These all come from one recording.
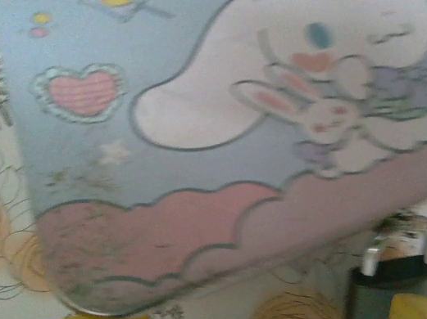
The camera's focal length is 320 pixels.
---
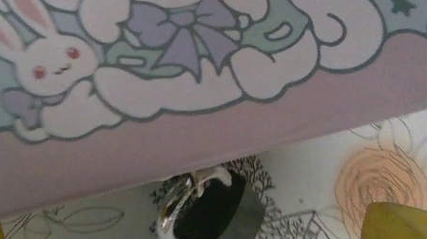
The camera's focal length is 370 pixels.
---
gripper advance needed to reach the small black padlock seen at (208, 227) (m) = 0.01
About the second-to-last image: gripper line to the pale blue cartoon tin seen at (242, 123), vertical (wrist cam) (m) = up: 0.06
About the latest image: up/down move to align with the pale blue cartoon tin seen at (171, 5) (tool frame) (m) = up: 0.06
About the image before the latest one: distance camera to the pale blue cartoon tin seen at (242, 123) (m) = 0.07
